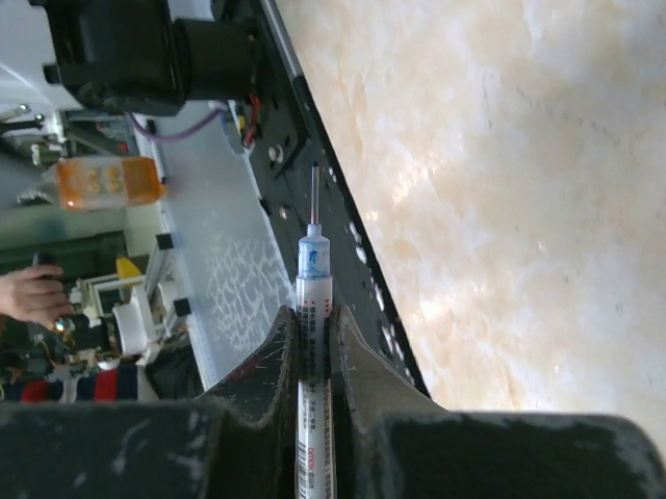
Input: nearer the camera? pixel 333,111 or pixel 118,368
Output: pixel 333,111
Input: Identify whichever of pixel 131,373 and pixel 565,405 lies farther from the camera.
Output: pixel 131,373
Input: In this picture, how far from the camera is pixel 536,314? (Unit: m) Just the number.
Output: 0.202
